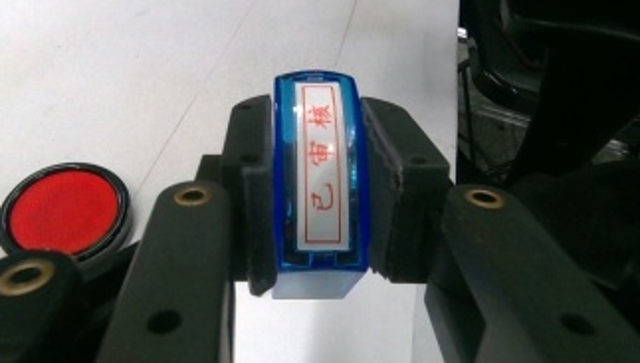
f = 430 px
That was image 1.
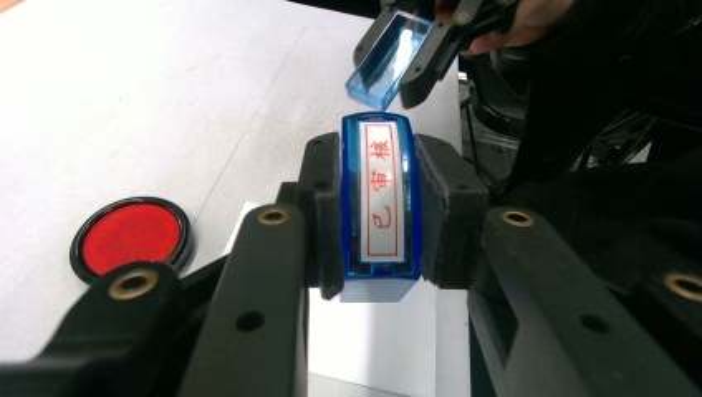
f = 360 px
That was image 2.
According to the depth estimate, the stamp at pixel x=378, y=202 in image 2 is 100 mm from the camera.
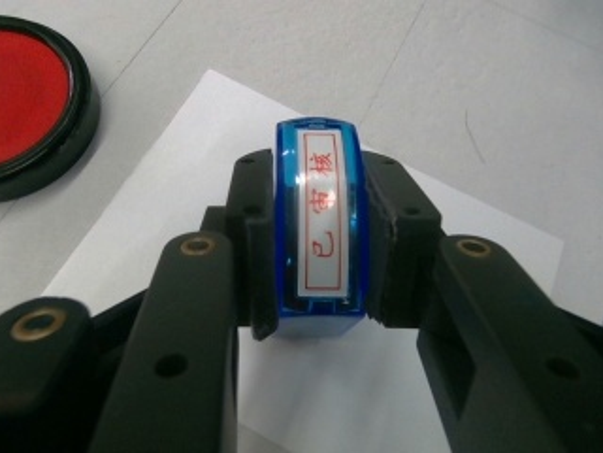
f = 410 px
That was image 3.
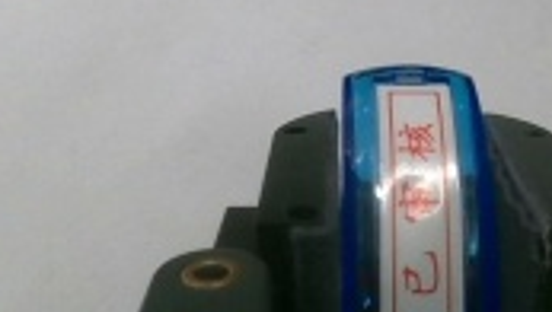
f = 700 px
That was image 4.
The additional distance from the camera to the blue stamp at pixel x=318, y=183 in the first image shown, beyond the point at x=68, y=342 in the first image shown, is 42 mm.
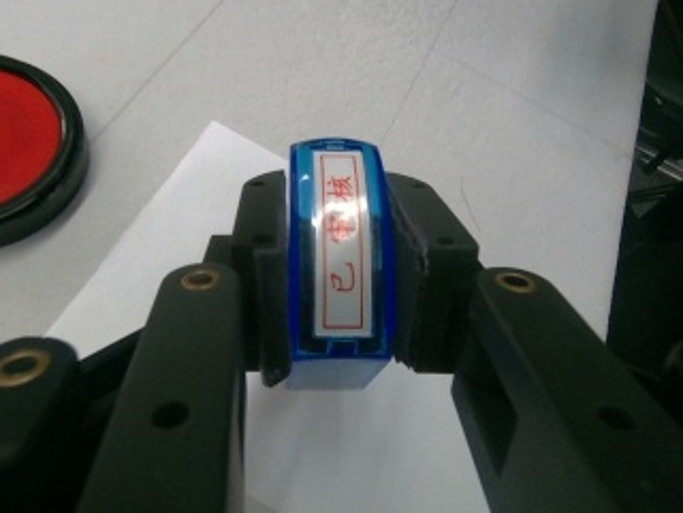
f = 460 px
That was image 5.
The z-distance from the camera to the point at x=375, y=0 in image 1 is 440 mm.
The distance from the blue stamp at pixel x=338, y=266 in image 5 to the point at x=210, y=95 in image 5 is 119 mm.
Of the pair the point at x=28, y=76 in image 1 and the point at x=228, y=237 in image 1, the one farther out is the point at x=28, y=76 in image 1.
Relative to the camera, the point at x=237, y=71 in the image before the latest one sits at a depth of 208 mm.
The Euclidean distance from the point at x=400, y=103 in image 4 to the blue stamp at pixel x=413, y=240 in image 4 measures 22 mm.
